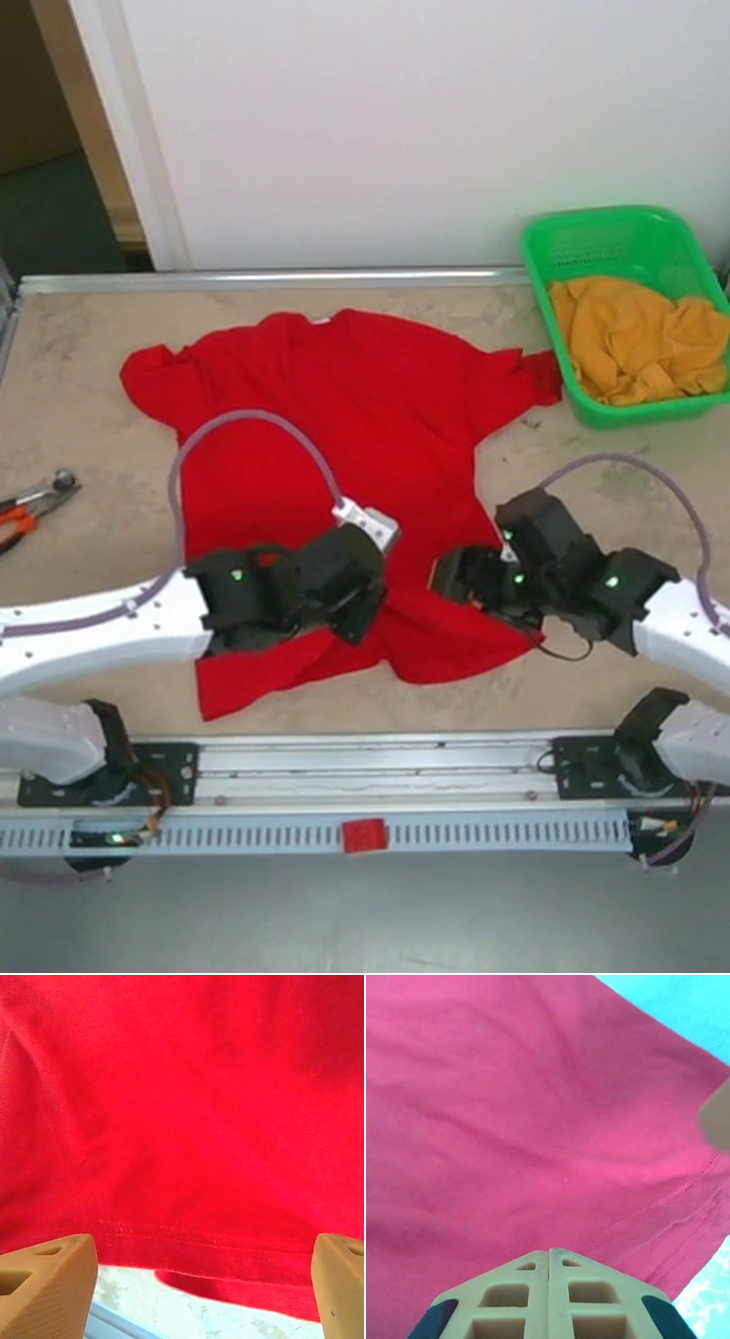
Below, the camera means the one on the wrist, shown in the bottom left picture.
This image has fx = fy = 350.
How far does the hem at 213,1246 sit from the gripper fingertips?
11.0 centimetres
